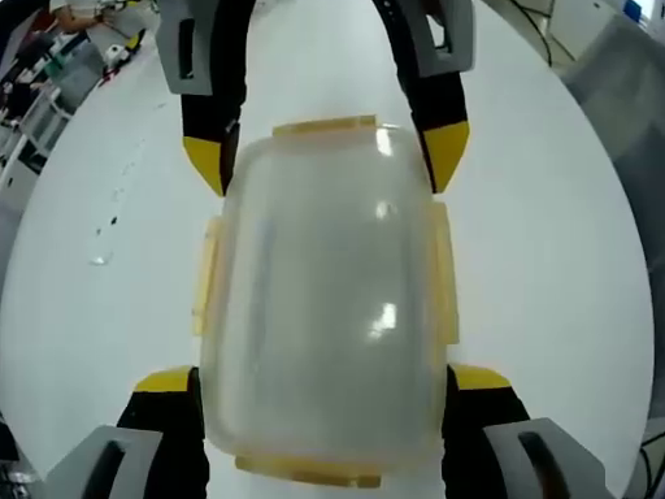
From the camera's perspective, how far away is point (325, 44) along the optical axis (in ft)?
1.010

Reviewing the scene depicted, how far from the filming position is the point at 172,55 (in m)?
0.077

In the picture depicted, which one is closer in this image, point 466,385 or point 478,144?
point 466,385

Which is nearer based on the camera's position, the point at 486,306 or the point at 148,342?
the point at 486,306

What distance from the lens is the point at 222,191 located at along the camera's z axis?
5.75 inches

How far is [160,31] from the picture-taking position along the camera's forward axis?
6.6 cm

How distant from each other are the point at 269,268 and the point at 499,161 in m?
0.208

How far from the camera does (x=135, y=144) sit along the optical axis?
11.99 inches

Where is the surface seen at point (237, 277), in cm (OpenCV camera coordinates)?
(-5.6, 1.7, 15.7)

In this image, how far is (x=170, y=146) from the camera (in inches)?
11.03

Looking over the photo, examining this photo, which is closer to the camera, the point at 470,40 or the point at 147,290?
the point at 470,40

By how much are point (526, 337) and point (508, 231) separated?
80mm

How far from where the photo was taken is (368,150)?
0.555 ft

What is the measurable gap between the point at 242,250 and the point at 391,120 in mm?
179

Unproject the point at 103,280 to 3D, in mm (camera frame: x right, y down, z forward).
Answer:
(-256, 37, 229)

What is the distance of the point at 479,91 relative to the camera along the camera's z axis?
23.5 cm

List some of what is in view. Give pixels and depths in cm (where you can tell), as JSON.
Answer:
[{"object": "yellow latches", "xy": [312, 126]}, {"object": "clear plastic box", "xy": [321, 306]}, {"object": "white table", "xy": [548, 267], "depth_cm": 16.4}]

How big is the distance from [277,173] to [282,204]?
0.024 m
